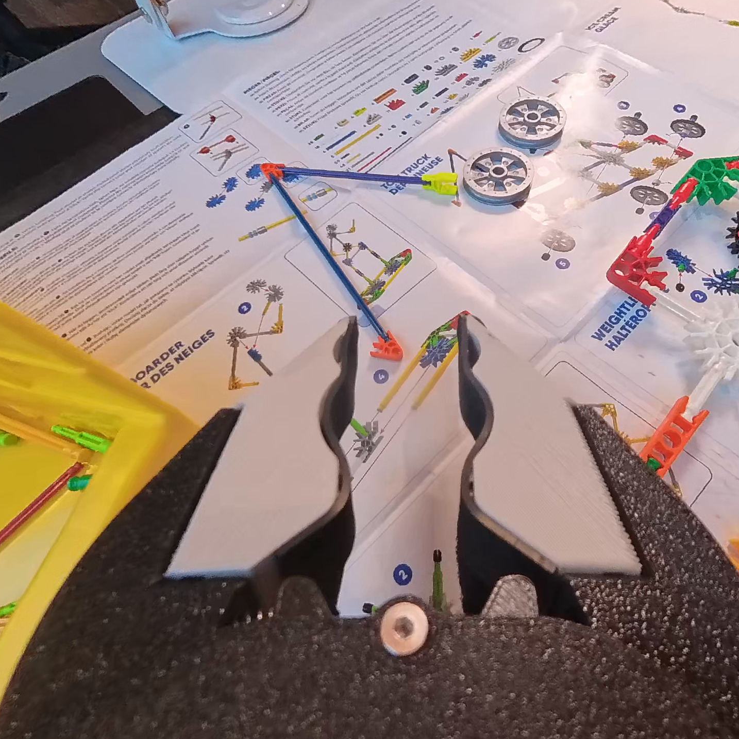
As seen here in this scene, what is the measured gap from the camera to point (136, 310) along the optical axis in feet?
0.754

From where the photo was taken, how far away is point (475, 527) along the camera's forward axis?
0.070 meters

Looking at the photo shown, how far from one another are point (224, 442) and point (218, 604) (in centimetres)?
3.4

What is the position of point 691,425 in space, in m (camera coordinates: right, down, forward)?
(0.122, 0.021, 0.143)

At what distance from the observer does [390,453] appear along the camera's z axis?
0.171m

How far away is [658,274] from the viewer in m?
0.166

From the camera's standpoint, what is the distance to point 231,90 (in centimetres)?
30.3

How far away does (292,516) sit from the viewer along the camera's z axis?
72mm

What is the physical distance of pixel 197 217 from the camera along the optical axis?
252mm

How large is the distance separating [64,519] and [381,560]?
0.131 m

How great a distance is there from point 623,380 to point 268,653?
167 mm

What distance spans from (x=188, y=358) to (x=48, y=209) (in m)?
0.160

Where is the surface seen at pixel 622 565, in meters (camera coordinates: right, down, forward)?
(0.039, 0.030, 0.060)

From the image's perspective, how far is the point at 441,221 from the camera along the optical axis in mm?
219

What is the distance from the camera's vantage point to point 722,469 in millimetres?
143

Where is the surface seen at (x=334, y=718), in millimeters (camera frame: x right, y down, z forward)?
(-3, 37, 46)

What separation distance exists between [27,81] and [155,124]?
0.144 m
